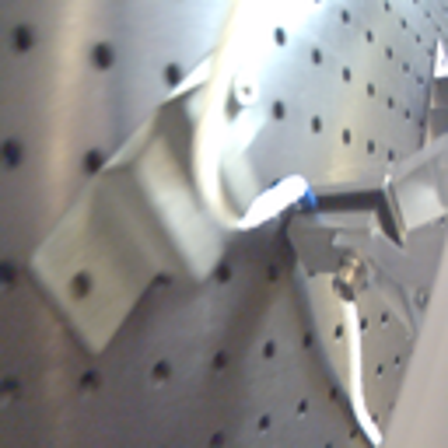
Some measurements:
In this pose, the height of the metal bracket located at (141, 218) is 3 cm.
